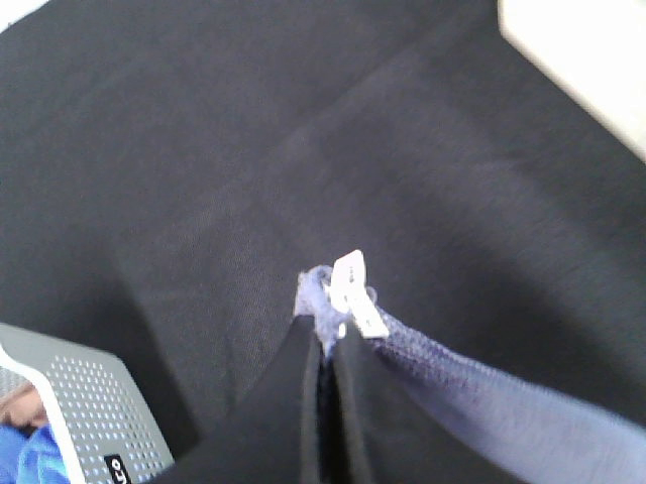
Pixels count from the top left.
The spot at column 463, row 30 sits 50 centimetres from the camera.
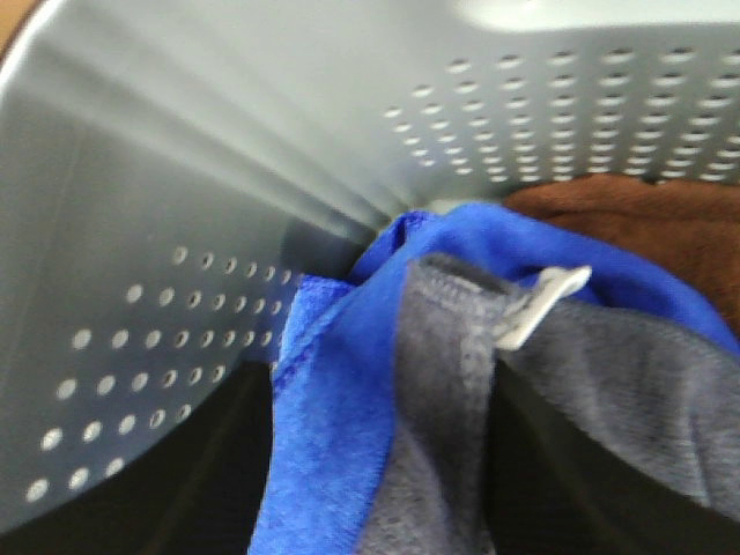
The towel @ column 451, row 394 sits 12 centimetres from the camera.
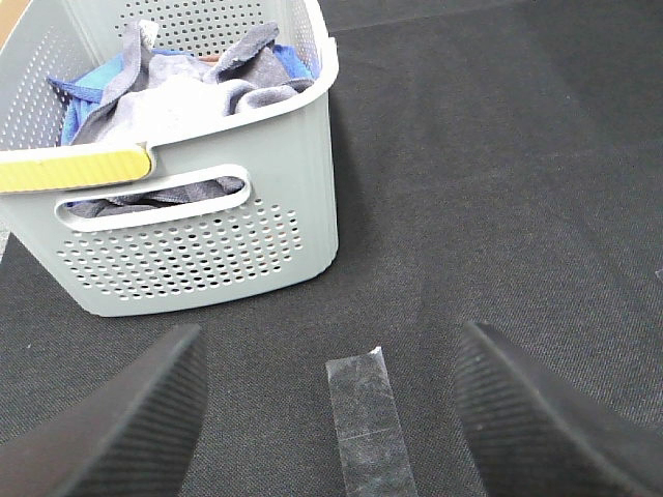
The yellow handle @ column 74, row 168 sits 28 centimetres from the camera.
